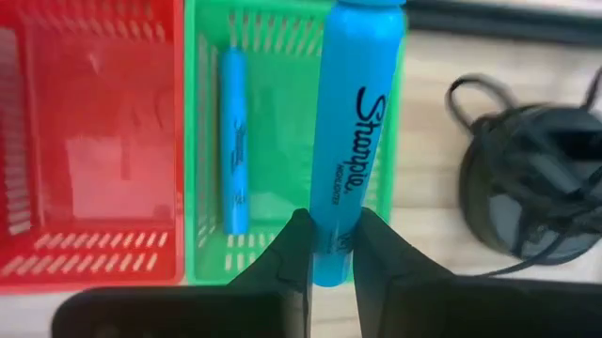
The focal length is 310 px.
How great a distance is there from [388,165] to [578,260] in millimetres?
242

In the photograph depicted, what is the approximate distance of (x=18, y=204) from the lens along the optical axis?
18.1 centimetres

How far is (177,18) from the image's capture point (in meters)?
0.147

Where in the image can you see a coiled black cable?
(532,177)

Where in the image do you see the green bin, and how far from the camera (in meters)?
[282,112], 0.213 meters

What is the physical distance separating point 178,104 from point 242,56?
5.9 cm

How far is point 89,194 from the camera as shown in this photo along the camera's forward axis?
7.81 inches

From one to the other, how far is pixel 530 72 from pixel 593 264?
7.42 inches

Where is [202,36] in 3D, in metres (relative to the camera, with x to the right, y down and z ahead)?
(-0.051, -0.072, 0.161)

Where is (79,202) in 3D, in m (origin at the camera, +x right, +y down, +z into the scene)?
(-0.144, 0.020, 0.198)

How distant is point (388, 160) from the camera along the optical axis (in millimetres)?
174

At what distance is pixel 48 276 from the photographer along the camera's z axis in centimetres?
15.5

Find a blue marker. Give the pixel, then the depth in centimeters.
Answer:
(353, 142), 7.6 centimeters

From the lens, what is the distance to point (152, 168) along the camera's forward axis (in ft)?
0.668

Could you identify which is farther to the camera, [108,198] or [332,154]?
[108,198]

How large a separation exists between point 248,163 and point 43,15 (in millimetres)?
142

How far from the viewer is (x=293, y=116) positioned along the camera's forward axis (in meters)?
0.215

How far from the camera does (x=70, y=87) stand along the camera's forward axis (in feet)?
0.618

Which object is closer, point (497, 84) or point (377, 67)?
point (377, 67)

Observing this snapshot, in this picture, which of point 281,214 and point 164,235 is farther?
point 281,214
